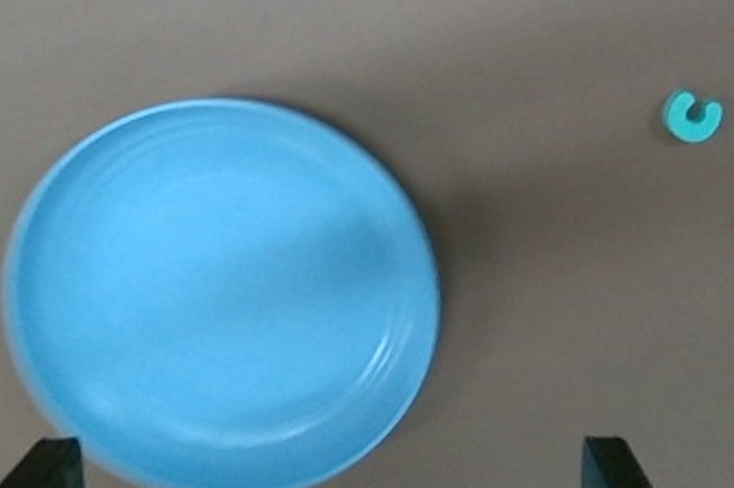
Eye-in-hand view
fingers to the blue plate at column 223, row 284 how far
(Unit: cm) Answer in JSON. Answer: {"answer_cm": 25.3}
